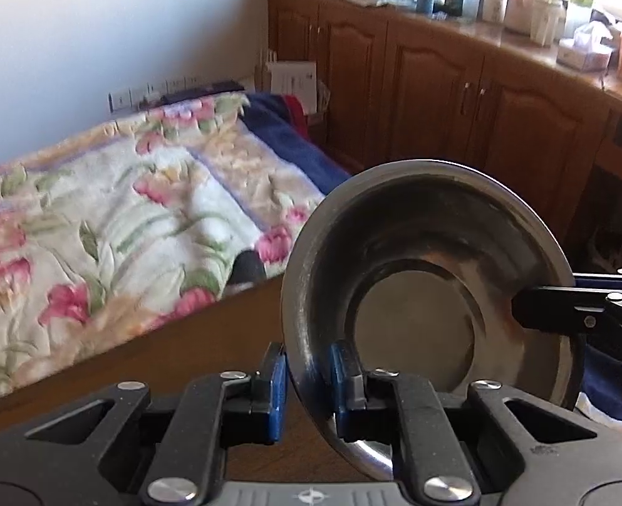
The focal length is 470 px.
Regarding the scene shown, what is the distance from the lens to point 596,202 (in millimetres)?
1067

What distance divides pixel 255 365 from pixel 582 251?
1.228 metres

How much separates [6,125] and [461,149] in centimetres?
166.5

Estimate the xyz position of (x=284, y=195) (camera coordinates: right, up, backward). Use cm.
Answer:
(-5.3, 11.2, -90.7)

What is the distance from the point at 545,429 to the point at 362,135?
1.668 metres

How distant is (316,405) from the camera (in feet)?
0.475

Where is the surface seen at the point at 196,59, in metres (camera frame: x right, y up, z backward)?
(-0.491, 0.825, -1.835)

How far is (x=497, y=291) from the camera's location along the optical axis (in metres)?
0.204

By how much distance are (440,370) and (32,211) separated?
3.020 ft

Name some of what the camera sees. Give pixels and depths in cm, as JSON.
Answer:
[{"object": "dark wooden table", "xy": [159, 375], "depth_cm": 27.2}]

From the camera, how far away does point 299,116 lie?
3.981 feet

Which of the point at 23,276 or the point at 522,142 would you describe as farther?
the point at 522,142

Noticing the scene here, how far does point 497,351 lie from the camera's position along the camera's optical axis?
0.200m

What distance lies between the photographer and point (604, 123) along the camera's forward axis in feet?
2.948

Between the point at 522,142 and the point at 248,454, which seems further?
the point at 522,142

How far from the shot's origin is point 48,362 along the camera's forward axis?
22.93 inches

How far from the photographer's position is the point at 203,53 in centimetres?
183.1

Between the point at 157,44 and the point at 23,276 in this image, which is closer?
the point at 23,276
